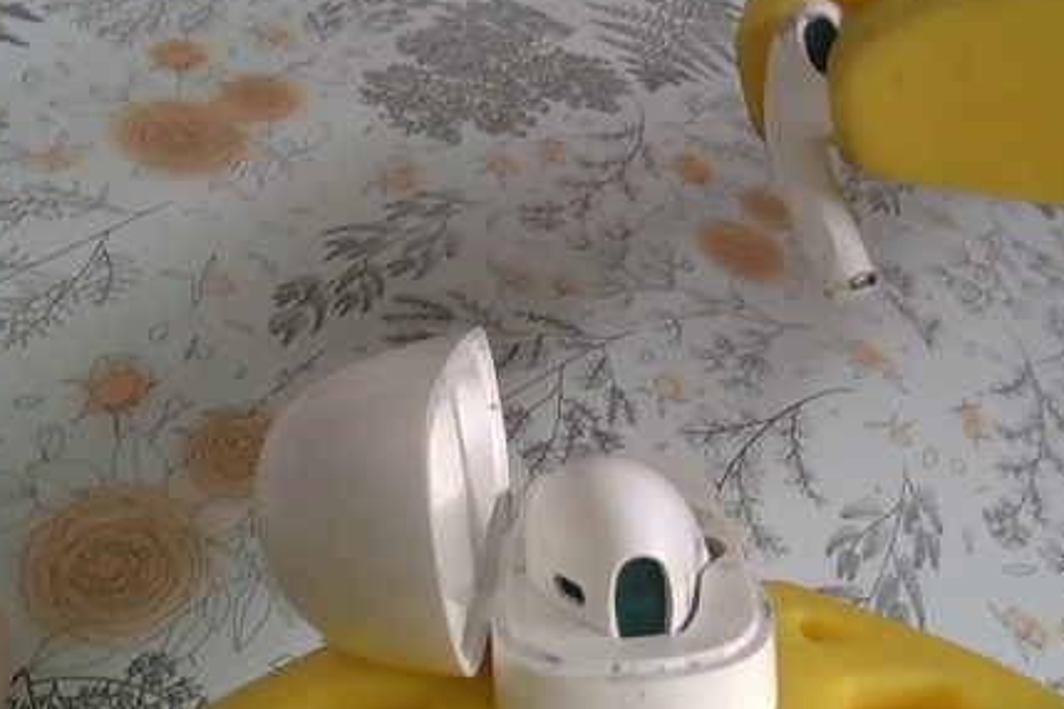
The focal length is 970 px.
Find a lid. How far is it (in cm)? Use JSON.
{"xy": [383, 489], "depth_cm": 6.1}
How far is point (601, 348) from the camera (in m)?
0.334
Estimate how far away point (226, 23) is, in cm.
41.1
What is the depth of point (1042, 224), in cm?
51.5
